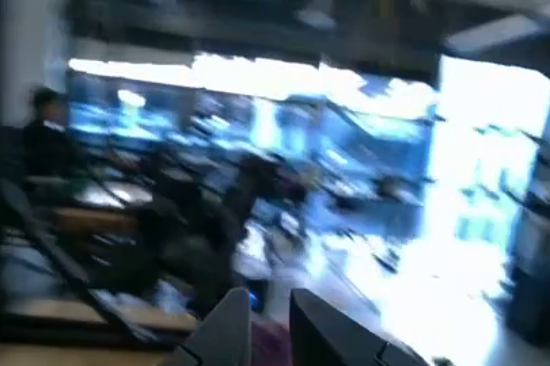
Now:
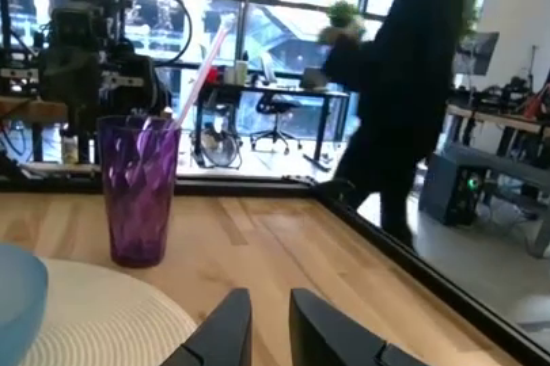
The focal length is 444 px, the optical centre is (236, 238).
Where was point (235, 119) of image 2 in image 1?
[304, 214]
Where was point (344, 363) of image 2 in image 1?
on the gripper
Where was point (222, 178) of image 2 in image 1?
hidden
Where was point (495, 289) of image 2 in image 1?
out of view
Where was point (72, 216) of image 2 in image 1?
out of view
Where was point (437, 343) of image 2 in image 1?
out of view
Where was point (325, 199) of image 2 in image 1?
out of view
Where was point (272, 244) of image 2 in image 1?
out of view
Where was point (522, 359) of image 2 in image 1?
out of view
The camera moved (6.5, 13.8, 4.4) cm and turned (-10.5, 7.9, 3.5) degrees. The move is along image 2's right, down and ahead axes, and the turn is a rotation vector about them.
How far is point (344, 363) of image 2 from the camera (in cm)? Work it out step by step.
Match in image 1: it moves with the camera, so can't triangulate
Depth by eye ≈ 7.4 cm
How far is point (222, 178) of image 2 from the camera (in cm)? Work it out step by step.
Match in image 1: hidden, so can't triangulate
Depth by eye ≈ 81.8 cm
